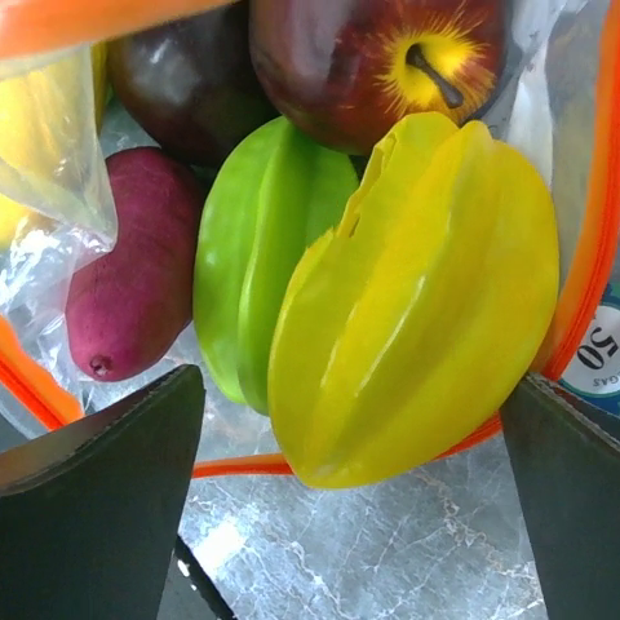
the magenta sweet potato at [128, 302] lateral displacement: Left by 6cm.
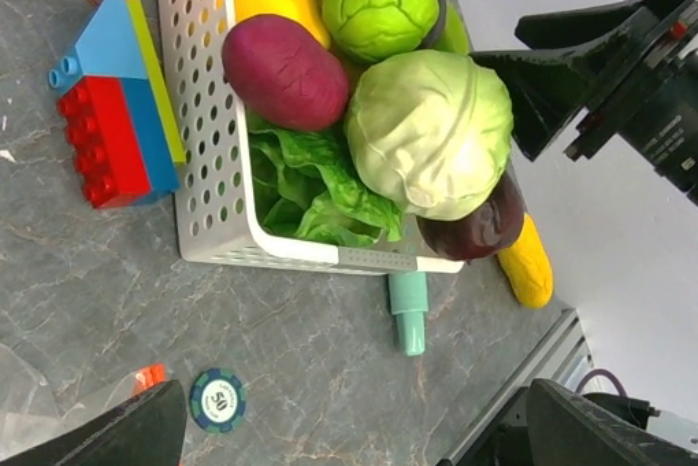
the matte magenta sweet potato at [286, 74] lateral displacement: Left by 3cm.
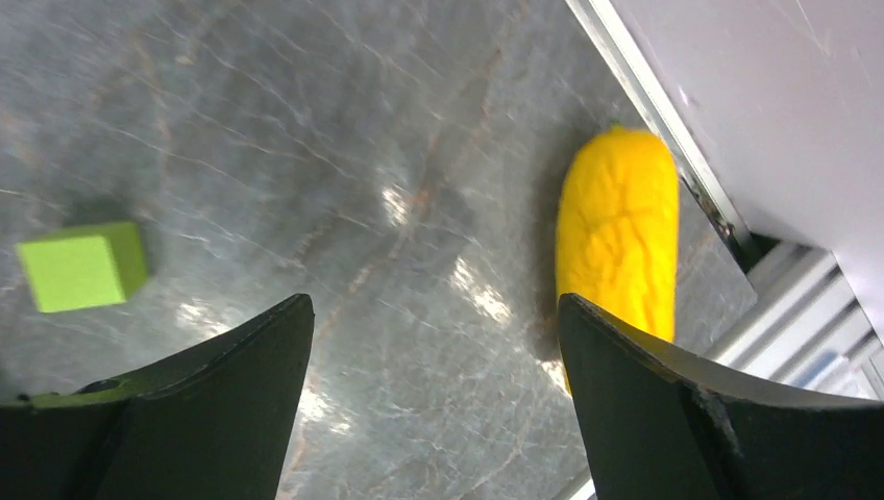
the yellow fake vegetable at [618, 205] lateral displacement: Right by 7cm.
